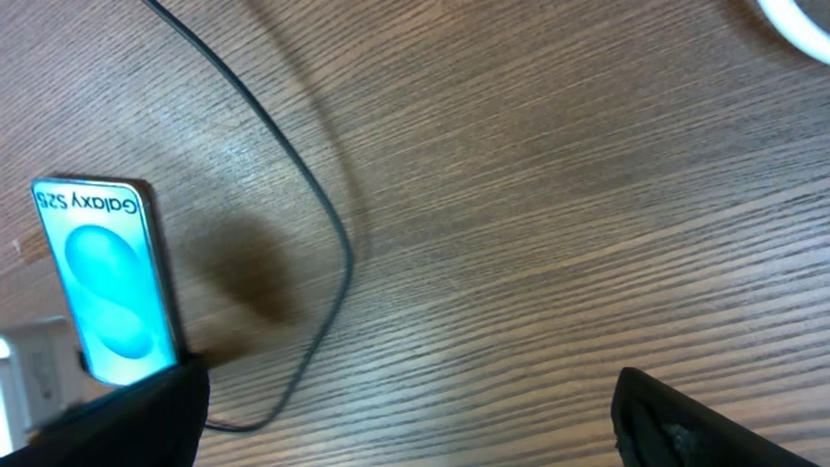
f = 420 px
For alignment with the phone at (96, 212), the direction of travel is left.
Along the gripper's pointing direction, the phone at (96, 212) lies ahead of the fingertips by 5.9 inches.
